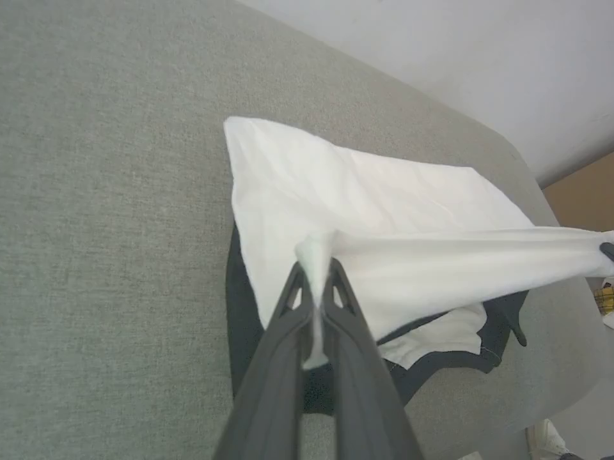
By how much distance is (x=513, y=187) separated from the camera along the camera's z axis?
1.501ft

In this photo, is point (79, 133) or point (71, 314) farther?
point (79, 133)

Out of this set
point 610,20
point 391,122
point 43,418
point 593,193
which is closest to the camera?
point 43,418

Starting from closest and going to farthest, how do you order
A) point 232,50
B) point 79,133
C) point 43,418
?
point 43,418 → point 79,133 → point 232,50

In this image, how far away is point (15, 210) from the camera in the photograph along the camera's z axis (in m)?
0.162

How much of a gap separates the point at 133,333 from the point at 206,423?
0.061 metres

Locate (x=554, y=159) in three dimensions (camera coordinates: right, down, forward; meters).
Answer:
(0.846, -0.242, 0.999)

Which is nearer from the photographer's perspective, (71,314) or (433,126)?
(71,314)

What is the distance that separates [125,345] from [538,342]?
0.416 metres

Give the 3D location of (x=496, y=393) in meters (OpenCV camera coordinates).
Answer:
(0.183, 0.160, 0.292)

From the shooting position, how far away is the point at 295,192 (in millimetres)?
203

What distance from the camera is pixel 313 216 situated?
0.194 meters

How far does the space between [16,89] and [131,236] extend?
11.1 cm

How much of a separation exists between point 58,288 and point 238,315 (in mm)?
89

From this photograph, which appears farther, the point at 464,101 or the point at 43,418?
the point at 464,101

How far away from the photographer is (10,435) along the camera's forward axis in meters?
0.137

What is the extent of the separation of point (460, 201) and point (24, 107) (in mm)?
352

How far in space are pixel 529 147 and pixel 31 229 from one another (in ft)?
3.821

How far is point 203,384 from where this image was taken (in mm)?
174

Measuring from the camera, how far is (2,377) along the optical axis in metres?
0.142

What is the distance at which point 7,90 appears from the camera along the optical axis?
0.594 ft

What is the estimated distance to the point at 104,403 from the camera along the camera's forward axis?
0.509 feet

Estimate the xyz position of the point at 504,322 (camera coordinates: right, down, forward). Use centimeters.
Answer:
(20.2, 9.6, 30.9)
